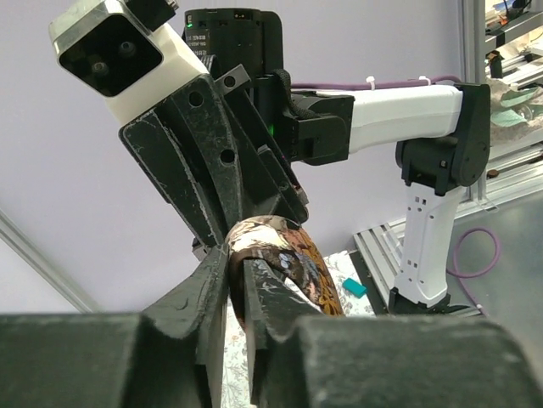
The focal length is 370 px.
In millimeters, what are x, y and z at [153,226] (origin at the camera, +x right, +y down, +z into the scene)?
(-282, 53, 844)

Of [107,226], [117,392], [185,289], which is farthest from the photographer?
[107,226]

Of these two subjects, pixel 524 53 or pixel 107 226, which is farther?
pixel 524 53

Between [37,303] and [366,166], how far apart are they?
825 millimetres

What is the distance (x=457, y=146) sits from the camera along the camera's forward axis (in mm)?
447

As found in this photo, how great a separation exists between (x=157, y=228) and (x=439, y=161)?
2.037ft

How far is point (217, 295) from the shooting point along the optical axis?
9.3 centimetres

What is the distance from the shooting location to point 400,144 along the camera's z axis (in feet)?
1.649

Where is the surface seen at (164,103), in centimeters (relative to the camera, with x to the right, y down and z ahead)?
(-5.6, -5.2, 18.4)

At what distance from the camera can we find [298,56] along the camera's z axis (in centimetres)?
66.9

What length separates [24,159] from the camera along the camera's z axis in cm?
70.5

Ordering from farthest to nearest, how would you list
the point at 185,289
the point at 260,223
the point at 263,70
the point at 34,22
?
the point at 34,22 → the point at 263,70 → the point at 260,223 → the point at 185,289

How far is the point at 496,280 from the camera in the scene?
28.94 inches

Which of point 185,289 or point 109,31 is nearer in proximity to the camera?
point 185,289

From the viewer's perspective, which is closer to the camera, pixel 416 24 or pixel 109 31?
pixel 109 31

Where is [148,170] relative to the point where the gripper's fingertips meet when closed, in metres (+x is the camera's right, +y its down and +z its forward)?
(-0.049, -0.038, 0.038)

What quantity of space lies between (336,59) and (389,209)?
400mm

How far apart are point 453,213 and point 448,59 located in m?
0.362

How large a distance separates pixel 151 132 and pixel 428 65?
68.3 centimetres

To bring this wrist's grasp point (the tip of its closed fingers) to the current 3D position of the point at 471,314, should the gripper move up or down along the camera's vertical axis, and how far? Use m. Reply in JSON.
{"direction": "down", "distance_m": 0.181}

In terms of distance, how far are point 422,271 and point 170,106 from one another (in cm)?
48.0

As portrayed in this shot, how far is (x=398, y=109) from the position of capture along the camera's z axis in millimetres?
378

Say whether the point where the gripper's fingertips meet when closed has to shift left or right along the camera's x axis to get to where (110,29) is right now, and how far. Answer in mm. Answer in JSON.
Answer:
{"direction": "left", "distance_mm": 61}

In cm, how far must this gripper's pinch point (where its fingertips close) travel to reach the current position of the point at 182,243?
76.9

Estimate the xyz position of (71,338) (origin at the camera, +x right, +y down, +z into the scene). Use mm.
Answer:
(-18, 12, 31)

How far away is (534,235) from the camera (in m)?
0.783

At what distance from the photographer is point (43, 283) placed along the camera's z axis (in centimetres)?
84.4
